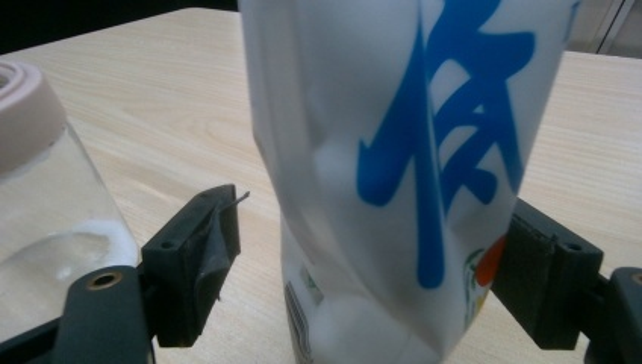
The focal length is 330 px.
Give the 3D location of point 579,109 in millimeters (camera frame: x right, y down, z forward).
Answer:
(219, -61, 277)

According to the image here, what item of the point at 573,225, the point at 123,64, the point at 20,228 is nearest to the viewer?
the point at 20,228

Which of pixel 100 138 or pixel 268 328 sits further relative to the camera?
pixel 100 138

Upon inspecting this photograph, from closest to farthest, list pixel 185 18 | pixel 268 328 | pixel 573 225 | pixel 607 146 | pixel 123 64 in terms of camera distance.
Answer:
1. pixel 268 328
2. pixel 573 225
3. pixel 607 146
4. pixel 123 64
5. pixel 185 18

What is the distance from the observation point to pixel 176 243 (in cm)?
6.7

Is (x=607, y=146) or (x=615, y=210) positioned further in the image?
(x=607, y=146)

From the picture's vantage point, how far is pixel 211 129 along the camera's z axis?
26.7 centimetres

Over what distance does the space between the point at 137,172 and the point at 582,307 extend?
0.241 meters

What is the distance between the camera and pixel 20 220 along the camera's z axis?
10.3 centimetres

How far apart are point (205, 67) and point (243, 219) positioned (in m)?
0.256

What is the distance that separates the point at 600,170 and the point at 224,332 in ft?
0.804

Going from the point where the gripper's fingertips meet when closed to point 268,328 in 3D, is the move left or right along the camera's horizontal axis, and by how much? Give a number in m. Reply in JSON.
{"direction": "left", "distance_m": 0.030}

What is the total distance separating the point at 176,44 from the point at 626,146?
0.488m

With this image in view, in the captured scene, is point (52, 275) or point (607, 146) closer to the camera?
point (52, 275)

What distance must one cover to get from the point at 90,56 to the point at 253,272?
41.6 centimetres

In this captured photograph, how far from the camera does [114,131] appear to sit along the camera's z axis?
0.886 ft

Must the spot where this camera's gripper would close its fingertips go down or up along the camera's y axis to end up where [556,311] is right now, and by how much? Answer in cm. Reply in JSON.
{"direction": "down", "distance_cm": 2.0}

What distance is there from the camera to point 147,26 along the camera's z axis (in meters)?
0.514

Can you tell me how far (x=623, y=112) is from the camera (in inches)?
10.70

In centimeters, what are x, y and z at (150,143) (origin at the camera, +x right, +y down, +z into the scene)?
(-13.1, -3.0, 25.3)

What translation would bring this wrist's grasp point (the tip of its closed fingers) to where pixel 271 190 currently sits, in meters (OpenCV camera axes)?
(-0.039, -0.001, 0.093)

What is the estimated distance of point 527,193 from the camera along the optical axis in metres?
0.197

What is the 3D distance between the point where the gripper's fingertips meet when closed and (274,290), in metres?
0.065

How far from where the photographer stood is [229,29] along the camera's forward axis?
1.606ft

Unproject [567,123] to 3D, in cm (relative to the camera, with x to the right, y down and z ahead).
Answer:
(19.6, -4.6, 26.0)

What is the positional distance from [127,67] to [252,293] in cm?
35.1

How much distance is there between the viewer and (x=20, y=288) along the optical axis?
0.112 metres
